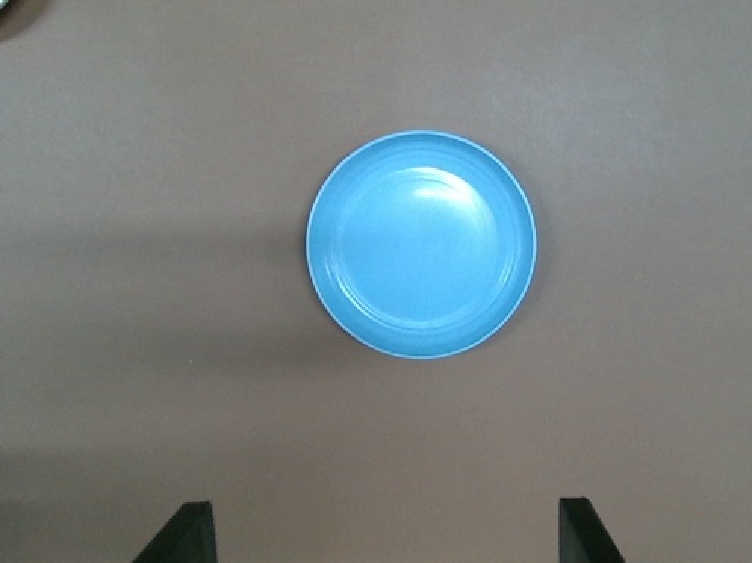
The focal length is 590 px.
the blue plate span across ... 19.6 centimeters
